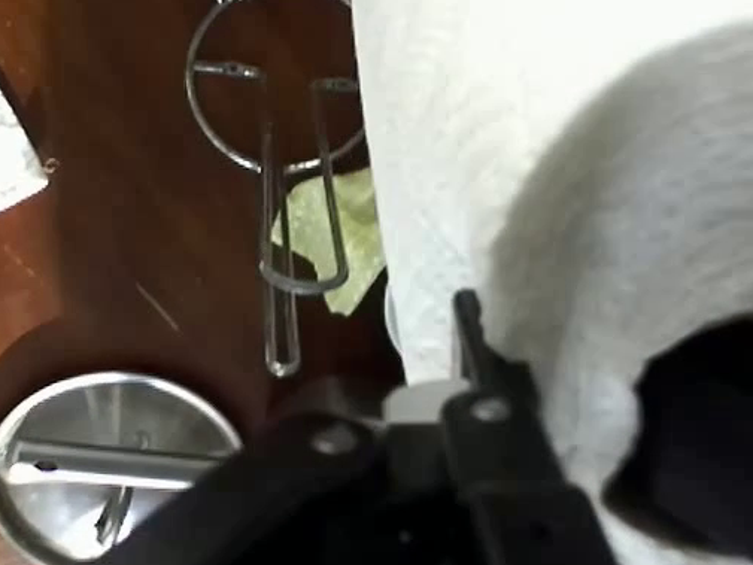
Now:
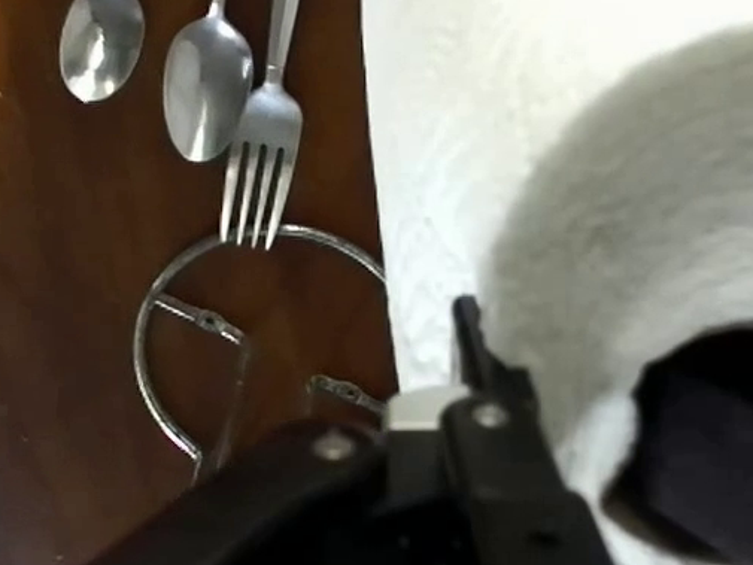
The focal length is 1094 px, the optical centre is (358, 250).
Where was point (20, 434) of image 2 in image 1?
[141, 197]
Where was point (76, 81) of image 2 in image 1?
out of view
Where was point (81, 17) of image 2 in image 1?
out of view
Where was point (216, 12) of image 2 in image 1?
out of view
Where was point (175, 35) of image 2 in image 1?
out of view
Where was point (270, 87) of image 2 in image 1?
out of view
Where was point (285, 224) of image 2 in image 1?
out of view
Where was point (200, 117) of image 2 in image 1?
out of view
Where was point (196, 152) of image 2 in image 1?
out of view
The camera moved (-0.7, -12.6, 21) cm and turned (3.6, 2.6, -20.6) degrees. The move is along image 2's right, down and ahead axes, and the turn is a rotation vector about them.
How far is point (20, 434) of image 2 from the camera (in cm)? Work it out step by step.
Match in image 1: (141, 197)
Lens distortion: small
Without the rotation = (141, 197) rotated by (-3.6, -2.6, 20.6) degrees = (111, 182)
Parallax in y = 182 - 434 = -252 px
Pixels from centre = 182 - 250 = -68 px
Depth = (focal length * move down - pixels from centre * move ahead) / parallax = (1094 * (-12.6) - (-68) * 21) / (-252) = (-13784.4 - (-1428)) / (-252) = -12356.4 / (-252) = 49.0 cm
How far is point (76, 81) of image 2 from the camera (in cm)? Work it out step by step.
Match in image 1: out of view, so can't triangulate
Depth ≈ 40.3 cm
